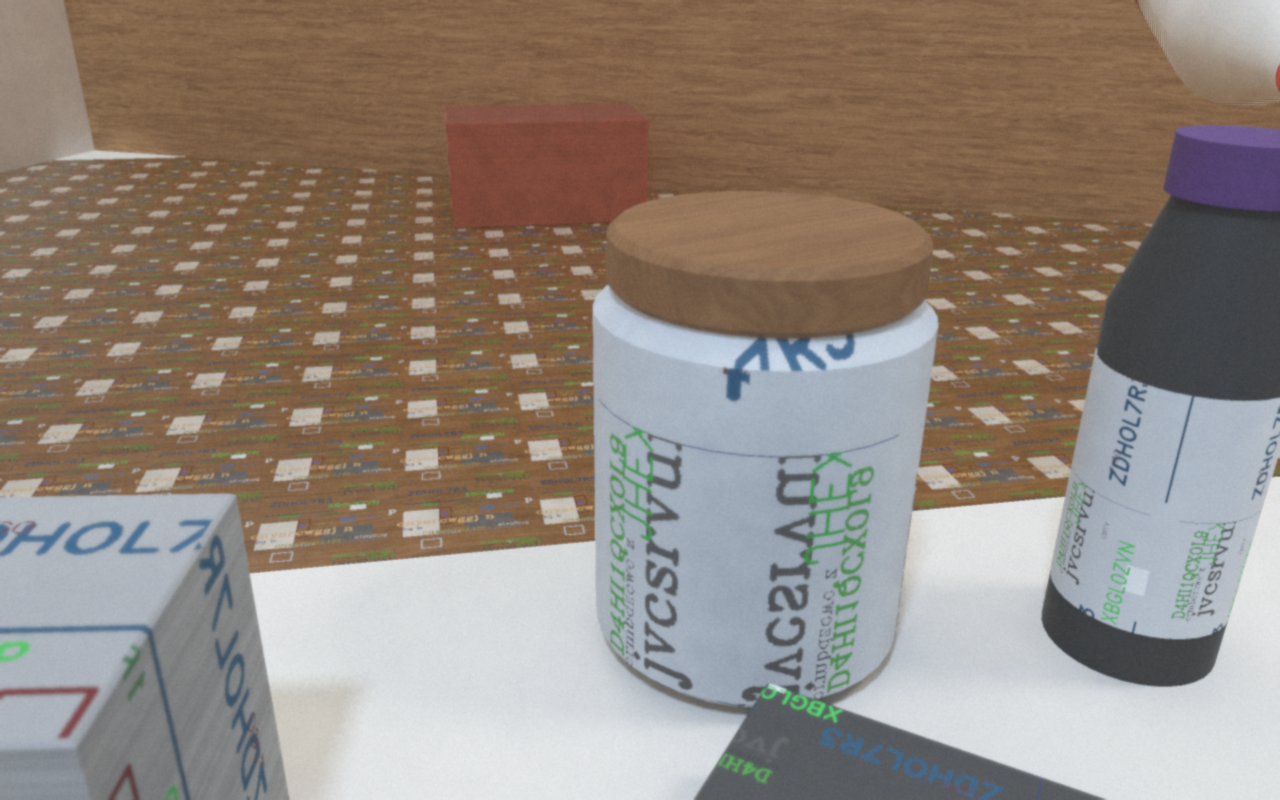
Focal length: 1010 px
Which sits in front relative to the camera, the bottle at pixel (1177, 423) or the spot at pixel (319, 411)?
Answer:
bottle at pixel (1177, 423)
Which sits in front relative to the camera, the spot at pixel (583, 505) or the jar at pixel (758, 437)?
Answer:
jar at pixel (758, 437)
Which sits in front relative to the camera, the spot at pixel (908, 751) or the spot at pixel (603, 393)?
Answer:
spot at pixel (908, 751)
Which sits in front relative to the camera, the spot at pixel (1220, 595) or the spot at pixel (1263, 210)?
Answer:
spot at pixel (1263, 210)
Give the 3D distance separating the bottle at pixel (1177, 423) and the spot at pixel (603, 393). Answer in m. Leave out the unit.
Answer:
0.131
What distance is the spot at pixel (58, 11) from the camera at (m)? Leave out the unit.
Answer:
4.068
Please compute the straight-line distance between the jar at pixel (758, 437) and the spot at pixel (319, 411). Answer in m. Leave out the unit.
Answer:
1.830
